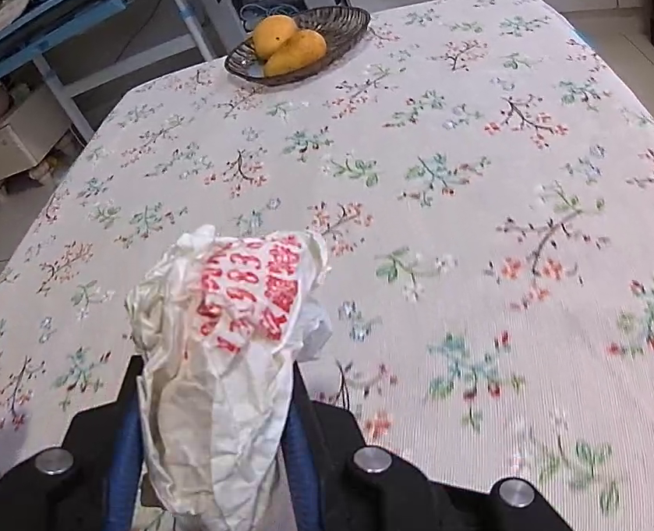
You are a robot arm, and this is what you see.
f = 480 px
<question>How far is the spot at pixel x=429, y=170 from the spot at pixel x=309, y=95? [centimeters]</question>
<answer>Approximately 15.6 cm.</answer>
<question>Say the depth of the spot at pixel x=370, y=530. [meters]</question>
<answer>It's roughly 0.068 m from the lens.</answer>
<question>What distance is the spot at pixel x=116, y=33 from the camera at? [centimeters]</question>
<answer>I'd say 139.8 cm.</answer>
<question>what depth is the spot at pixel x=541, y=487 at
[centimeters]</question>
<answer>Looks like 13.6 cm.</answer>
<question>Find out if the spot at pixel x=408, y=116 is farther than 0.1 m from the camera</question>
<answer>Yep</answer>
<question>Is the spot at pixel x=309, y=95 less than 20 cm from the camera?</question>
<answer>Nope</answer>
